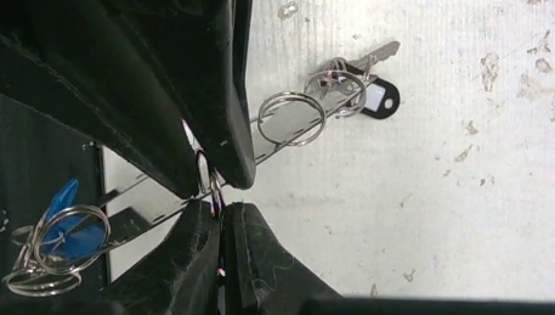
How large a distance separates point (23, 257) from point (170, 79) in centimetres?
24.3

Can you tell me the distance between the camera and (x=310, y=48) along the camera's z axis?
301mm

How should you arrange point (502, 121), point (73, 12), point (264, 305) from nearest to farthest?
point (264, 305) < point (73, 12) < point (502, 121)

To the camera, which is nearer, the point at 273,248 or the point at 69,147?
the point at 273,248

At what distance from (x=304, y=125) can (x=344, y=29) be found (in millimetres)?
59

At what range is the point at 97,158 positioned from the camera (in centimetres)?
29.6

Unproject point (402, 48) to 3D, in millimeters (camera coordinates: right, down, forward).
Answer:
(71, -63, 308)

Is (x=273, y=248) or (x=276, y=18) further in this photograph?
(x=276, y=18)

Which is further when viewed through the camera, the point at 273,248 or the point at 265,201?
the point at 265,201

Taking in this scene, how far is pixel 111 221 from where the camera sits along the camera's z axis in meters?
0.295

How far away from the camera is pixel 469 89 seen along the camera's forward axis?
31.6cm

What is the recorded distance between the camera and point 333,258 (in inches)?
12.63

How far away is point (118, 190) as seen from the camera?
0.298 m

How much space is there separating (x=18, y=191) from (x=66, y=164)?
0.032 m

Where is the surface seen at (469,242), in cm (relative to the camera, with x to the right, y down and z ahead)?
(11.5, 5.1, 33.0)

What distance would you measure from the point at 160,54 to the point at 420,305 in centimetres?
6.8

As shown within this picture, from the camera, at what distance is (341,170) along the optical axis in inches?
12.36

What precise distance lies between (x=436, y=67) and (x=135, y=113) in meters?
0.237

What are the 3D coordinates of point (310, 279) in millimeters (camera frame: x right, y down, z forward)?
(5, 20, 90)

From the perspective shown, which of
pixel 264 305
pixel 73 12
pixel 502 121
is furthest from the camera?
pixel 502 121

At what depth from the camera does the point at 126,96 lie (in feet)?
0.366

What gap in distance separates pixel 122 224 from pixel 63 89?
21.2cm

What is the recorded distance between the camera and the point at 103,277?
307mm
